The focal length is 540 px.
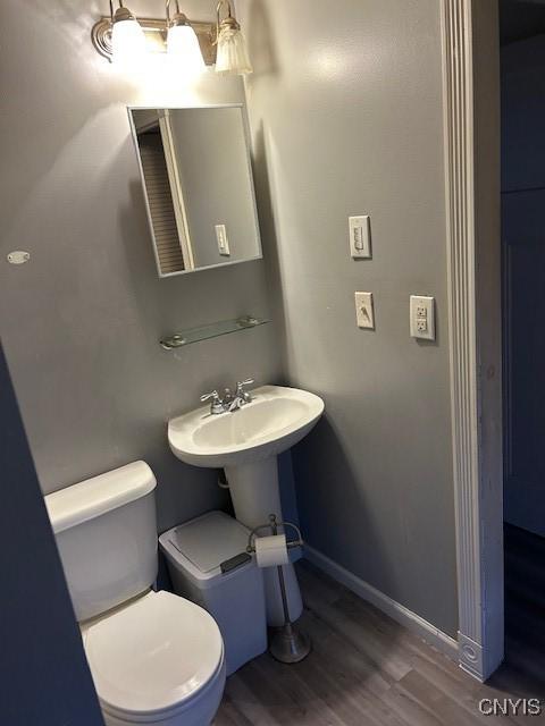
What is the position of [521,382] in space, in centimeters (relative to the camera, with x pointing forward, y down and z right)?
(218, 8, 101)

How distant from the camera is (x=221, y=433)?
75.4 inches

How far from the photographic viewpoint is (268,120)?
6.11ft

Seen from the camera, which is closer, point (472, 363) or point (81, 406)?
point (472, 363)

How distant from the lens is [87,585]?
1631mm

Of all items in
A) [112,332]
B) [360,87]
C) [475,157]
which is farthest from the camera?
[112,332]

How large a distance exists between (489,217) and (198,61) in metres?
1.04

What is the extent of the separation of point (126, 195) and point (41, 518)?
129 cm

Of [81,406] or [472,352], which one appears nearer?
[472,352]

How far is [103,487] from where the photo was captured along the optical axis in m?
1.70

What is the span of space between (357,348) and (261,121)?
2.85 ft

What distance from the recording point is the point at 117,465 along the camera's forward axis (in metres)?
1.85

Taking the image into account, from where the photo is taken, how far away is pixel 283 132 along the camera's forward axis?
1812 mm

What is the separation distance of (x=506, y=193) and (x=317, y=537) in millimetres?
1550

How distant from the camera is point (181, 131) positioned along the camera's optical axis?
1797 millimetres

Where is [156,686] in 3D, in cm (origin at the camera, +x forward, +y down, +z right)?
(135, 81, -29)

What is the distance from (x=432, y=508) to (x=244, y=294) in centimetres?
101

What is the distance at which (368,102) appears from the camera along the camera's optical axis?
149 centimetres

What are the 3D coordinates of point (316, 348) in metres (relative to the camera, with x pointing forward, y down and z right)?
(1.96, -0.05, 0.16)

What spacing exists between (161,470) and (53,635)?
1228 mm

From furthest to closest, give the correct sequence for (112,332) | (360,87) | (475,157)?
(112,332) > (360,87) > (475,157)

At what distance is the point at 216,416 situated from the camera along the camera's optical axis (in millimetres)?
1916

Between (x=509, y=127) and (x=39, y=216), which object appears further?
(x=509, y=127)
